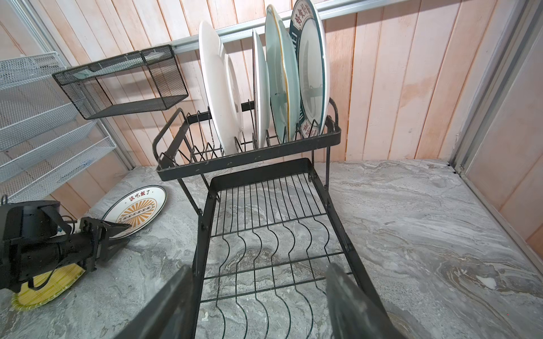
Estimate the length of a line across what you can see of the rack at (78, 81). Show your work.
Real span ≈ 34.0 cm
Opposite edges: (72, 101), (180, 72)
Span in pixels = √((180 − 72)² + (101 − 72)²) = 112 px
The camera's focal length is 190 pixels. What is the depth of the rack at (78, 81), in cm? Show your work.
Distance from the camera = focal length × real span / span in pixels = 190 × 34.0 / 112 = 57.7 cm
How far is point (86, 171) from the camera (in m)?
0.731
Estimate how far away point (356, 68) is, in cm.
47.9
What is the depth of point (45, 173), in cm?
56.5
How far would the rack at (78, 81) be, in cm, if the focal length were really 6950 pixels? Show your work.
Distance from the camera = focal length × real span / span in pixels = 6950 × 34.0 / 112 = 2109.8 cm
